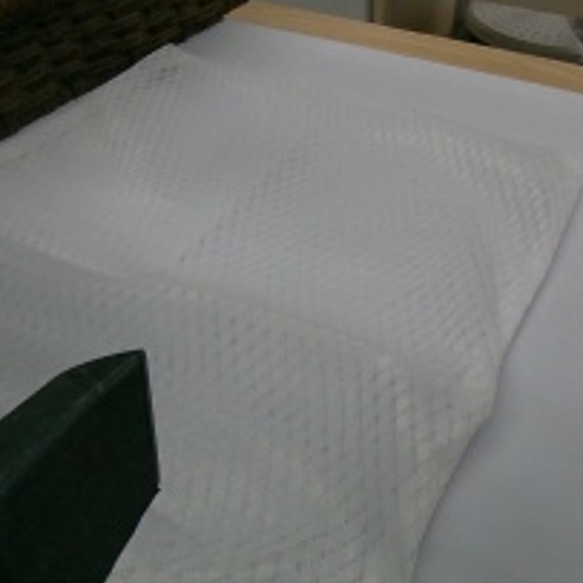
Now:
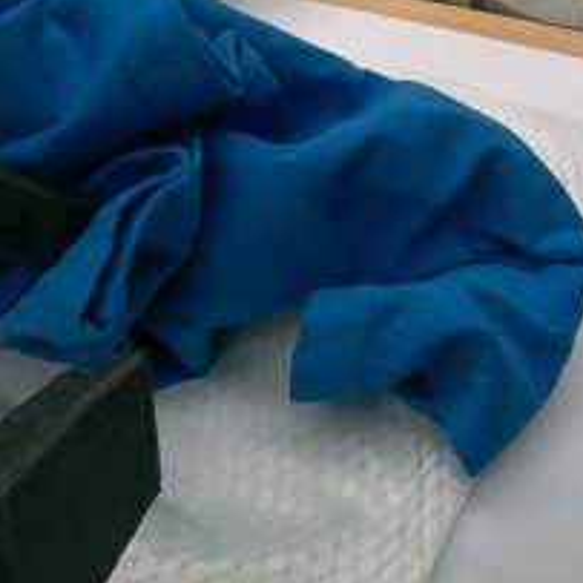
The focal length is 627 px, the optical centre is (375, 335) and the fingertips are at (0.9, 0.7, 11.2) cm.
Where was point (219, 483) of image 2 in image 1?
[212, 495]
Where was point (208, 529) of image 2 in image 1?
[200, 540]
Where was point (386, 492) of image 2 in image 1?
[366, 503]
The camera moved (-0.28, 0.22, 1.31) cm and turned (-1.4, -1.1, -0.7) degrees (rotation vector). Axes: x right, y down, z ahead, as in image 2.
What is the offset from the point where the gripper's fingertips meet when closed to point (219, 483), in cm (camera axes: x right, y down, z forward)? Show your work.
Match in image 1: (212, 495)
Lens distortion: small
Corrected for the turn = (212, 495) rotated by (1.4, 1.1, 0.7) degrees = (224, 476)
Disparity in y = 476 - 483 = -7 px, too small to triangulate
Depth: about 17.9 cm
Right of the camera = (x - centre x) * depth / focal length = (219 - 375) * 17.9 / 627 = -4.5 cm
Down from the camera = (y - centre y) * depth / focal length = (483 - 335) * 17.9 / 627 = 4.2 cm
From the fingertips = (right, down, depth) - fingertips = (-4.5, 4.2, 17.9) - (0.9, 0.7, 11.2) = (-5.4, 3.5, 6.7) cm
Between the fingers? no
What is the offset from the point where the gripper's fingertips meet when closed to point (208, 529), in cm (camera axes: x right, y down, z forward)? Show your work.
Match in image 1: (200, 540)
Lens distortion: small
Corrected for the turn = (200, 540) rotated by (1.4, 1.1, 0.7) degrees = (212, 520)
Disparity in y = 520 - 529 = -9 px, too small to triangulate
Depth: about 17.0 cm
Right of the camera = (x - centre x) * depth / focal length = (208 - 375) * 17.0 / 627 = -4.5 cm
Down from the camera = (y - centre y) * depth / focal length = (529 - 335) * 17.0 / 627 = 5.3 cm
From the fingertips = (right, down, depth) - fingertips = (-4.5, 5.3, 17.0) - (0.9, 0.7, 11.2) = (-5.4, 4.6, 5.8) cm
Between the fingers? no
